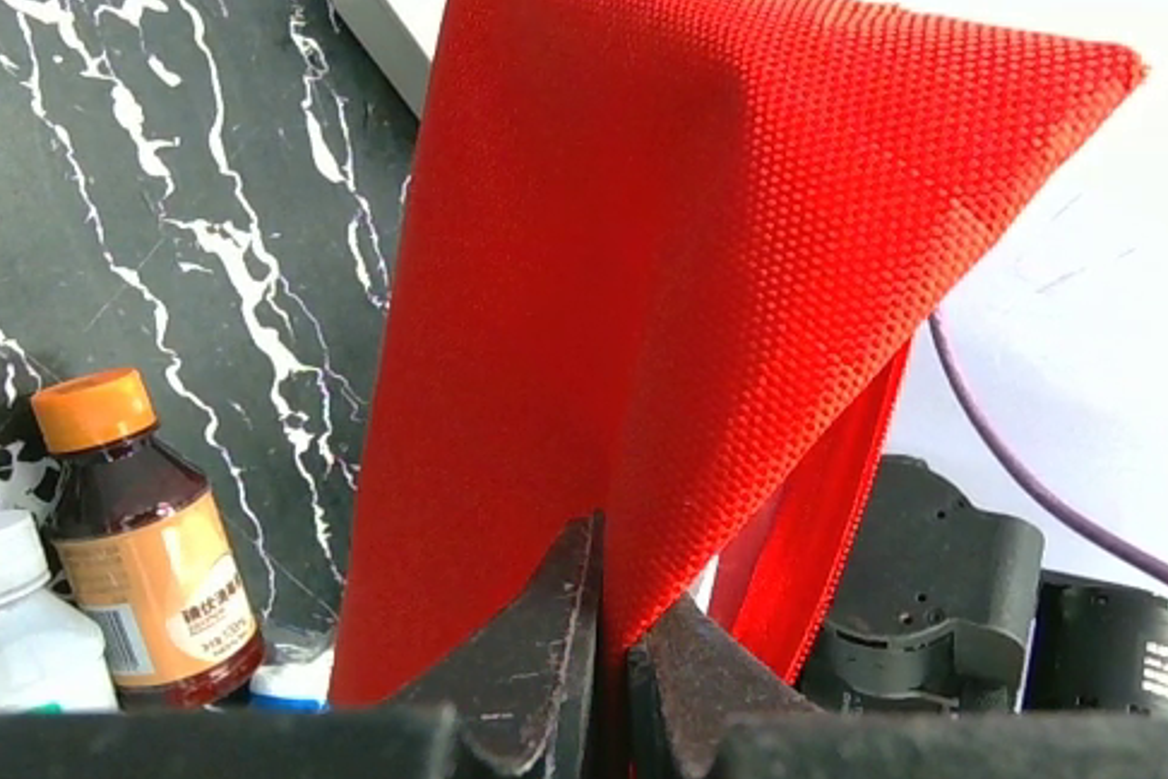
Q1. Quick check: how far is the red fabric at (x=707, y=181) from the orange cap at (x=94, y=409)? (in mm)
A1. 220mm.

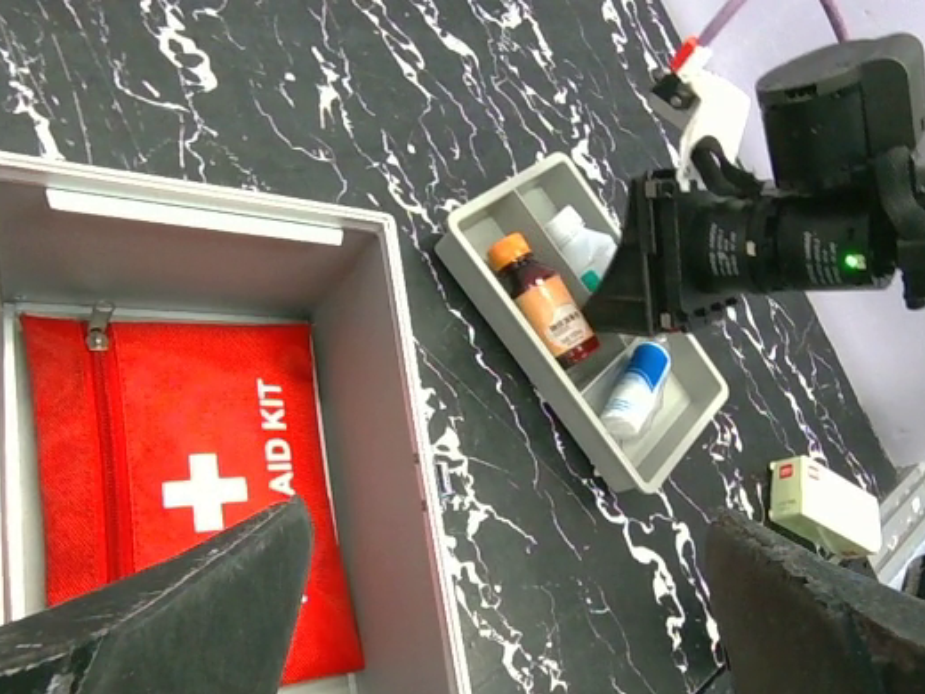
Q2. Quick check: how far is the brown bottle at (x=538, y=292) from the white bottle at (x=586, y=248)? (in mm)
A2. 75mm.

